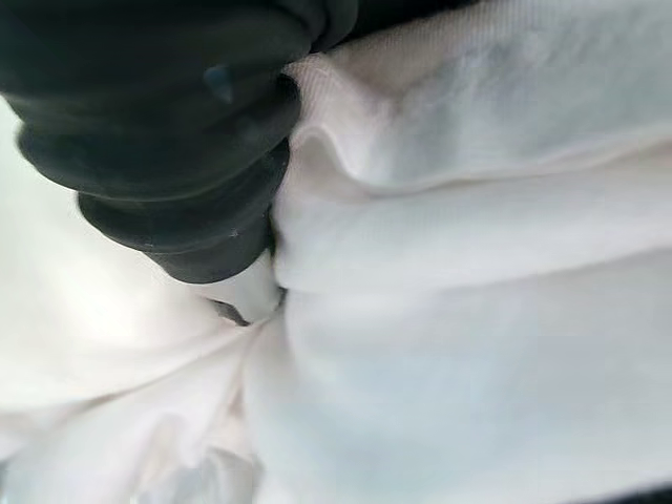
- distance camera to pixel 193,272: 6.7 cm.
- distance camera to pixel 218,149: 5.5 cm.
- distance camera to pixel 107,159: 5.2 cm.
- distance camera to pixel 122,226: 6.0 cm.
